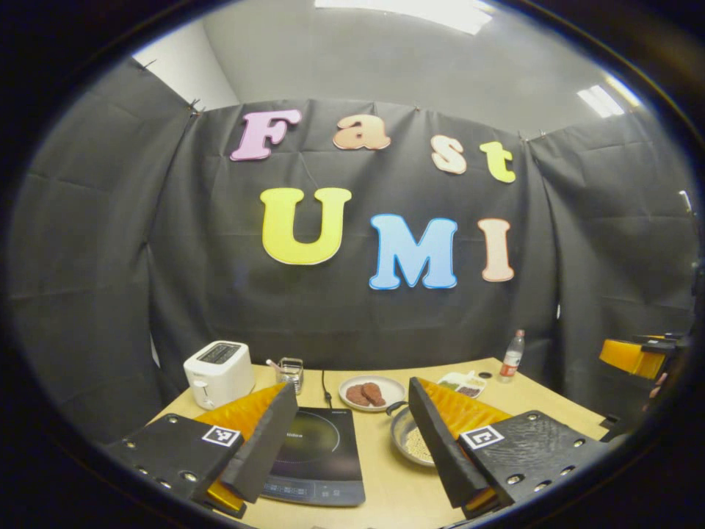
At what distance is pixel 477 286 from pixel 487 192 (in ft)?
1.735

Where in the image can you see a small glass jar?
(291, 372)

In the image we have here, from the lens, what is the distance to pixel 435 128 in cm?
96.8

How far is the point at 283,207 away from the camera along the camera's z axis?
0.893 m

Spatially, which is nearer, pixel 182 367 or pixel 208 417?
pixel 208 417

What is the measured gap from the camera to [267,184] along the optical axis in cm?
89.3

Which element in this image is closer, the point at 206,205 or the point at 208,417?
the point at 208,417

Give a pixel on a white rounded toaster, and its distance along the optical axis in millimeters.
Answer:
[217,372], 466 millimeters

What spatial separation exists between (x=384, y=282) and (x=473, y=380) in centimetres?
57.2

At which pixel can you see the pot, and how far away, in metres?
(411,441), 0.411 metres

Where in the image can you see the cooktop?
(319, 456)

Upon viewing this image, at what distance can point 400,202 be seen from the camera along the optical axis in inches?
36.95

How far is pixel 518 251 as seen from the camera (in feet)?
3.225

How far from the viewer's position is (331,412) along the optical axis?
1.652 feet

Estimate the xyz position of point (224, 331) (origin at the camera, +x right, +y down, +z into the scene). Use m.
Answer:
(-0.549, 0.322, 0.859)

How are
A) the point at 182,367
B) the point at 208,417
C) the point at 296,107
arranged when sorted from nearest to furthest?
1. the point at 208,417
2. the point at 182,367
3. the point at 296,107

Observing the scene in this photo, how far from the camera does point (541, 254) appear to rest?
997mm

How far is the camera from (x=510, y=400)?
522 millimetres

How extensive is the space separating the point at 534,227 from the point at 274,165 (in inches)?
53.95

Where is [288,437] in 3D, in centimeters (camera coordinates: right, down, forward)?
(-14.4, 43.5, 37.2)

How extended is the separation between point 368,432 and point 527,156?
1745 mm
